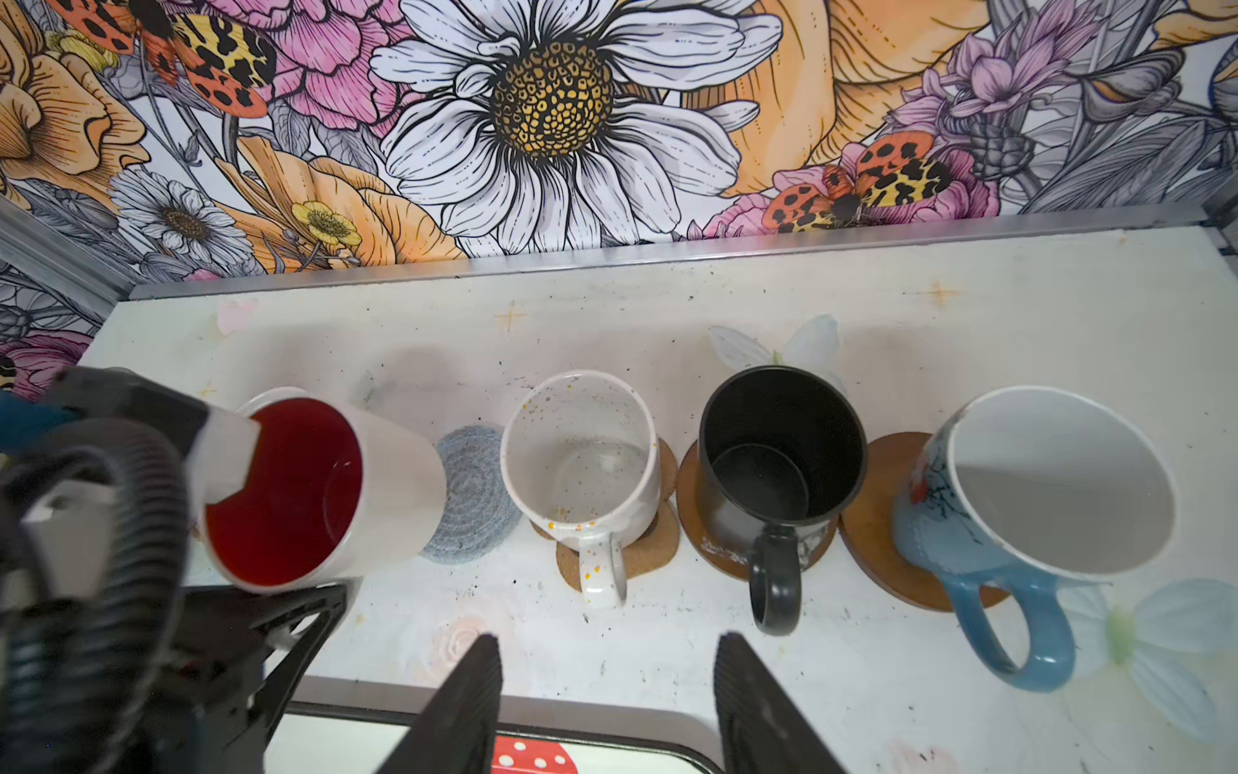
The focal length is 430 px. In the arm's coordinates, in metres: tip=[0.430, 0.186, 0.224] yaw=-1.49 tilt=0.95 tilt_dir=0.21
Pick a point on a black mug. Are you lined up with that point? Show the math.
Black mug: at (777, 455)
Spot straight below the gripper: (660, 650)
Offset right in the picture ≈ 0.090 m
Offset up in the picture ≈ 0.112 m
Picture right, in the arm's axes = (cos(yaw), sin(yaw)) = (cos(-1.49), sin(-1.49)) = (0.081, -0.997)
Picture up, in the arm's axes = (-sin(yaw), cos(yaw)) = (0.997, 0.081)
Move = offset right · picture right + offset up · picture up = 0.090 · (0.081, -0.997) + 0.112 · (0.997, 0.081) = (0.119, -0.081) m
New position = tip + move = (0.430, 0.186) + (0.119, -0.081) = (0.549, 0.105) m
Distance to move = √(0.119² + (-0.081)²) = 0.144 m
Lined up (within 0.02 m)? 0.144 ≥ 0.02, so no
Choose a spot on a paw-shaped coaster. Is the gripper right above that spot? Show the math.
Paw-shaped coaster: at (643, 563)
Spot straight below the gripper: (660, 650)
Offset right in the picture ≈ -0.009 m
Offset up in the picture ≈ 0.051 m
Picture right, in the arm's axes = (cos(yaw), sin(yaw)) = (cos(-1.49), sin(-1.49)) = (0.081, -0.997)
Picture up, in the arm's axes = (-sin(yaw), cos(yaw)) = (0.997, 0.081)
Move = offset right · picture right + offset up · picture up = -0.009 · (0.081, -0.997) + 0.051 · (0.997, 0.081) = (0.050, 0.013) m
New position = tip + move = (0.430, 0.186) + (0.050, 0.013) = (0.480, 0.199) m
Distance to move = √(0.050² + 0.013²) = 0.052 m
Lined up (within 0.02 m)? 0.052 ≥ 0.02, so no
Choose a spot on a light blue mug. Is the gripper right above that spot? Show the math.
Light blue mug: at (1045, 489)
Spot straight below the gripper: (660, 650)
Offset right in the picture ≈ 0.207 m
Offset up in the picture ≈ 0.069 m
Picture right, in the arm's axes = (cos(yaw), sin(yaw)) = (cos(-1.49), sin(-1.49)) = (0.081, -0.997)
Picture up, in the arm's axes = (-sin(yaw), cos(yaw)) = (0.997, 0.081)
Move = offset right · picture right + offset up · picture up = 0.207 · (0.081, -0.997) + 0.069 · (0.997, 0.081) = (0.086, -0.201) m
New position = tip + move = (0.430, 0.186) + (0.086, -0.201) = (0.516, -0.015) m
Distance to move = √(0.086² + (-0.201)²) = 0.219 m
Lined up (within 0.02 m)? 0.219 ≥ 0.02, so no
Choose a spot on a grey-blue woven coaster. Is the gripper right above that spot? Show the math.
Grey-blue woven coaster: at (472, 495)
Spot straight below the gripper: (660, 650)
Offset right in the picture ≈ -0.142 m
Offset up in the picture ≈ 0.103 m
Picture right, in the arm's axes = (cos(yaw), sin(yaw)) = (cos(-1.49), sin(-1.49)) = (0.081, -0.997)
Picture up, in the arm's axes = (-sin(yaw), cos(yaw)) = (0.997, 0.081)
Move = offset right · picture right + offset up · picture up = -0.142 · (0.081, -0.997) + 0.103 · (0.997, 0.081) = (0.091, 0.150) m
New position = tip + move = (0.430, 0.186) + (0.091, 0.150) = (0.521, 0.336) m
Distance to move = √(0.091² + 0.150²) = 0.175 m
Lined up (within 0.02 m)? 0.175 ≥ 0.02, so no
